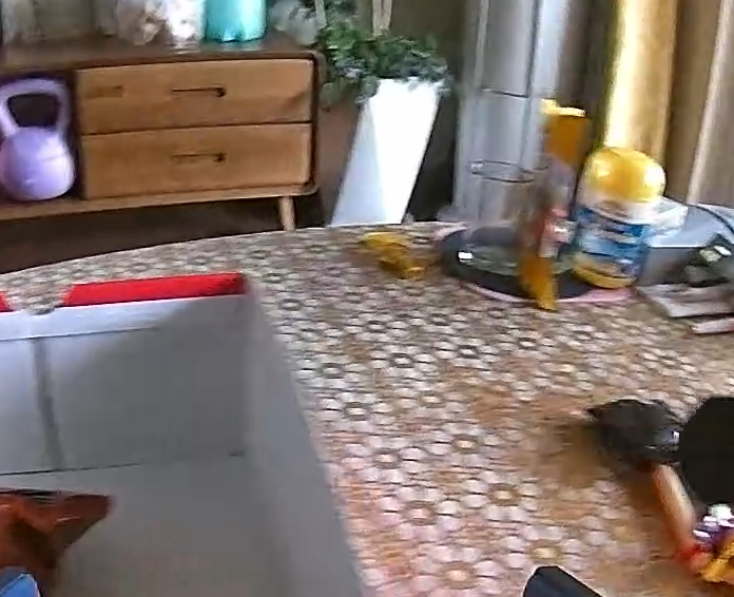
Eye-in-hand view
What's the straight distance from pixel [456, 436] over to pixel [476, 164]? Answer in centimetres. 150.4 cm
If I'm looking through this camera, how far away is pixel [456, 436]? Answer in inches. 17.4 in
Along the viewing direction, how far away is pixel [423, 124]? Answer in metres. 1.814 m
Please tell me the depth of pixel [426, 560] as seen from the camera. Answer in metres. 0.353 m
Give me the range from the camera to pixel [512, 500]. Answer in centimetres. 39.6 cm
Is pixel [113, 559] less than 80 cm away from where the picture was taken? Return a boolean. true
